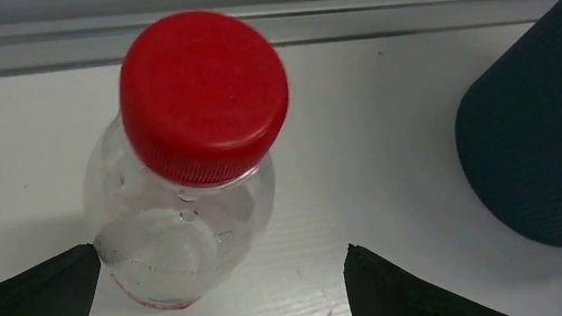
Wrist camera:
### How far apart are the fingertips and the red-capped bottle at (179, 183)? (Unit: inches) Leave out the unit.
2.4

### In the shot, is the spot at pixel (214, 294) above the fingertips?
no

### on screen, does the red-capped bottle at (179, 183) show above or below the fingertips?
above

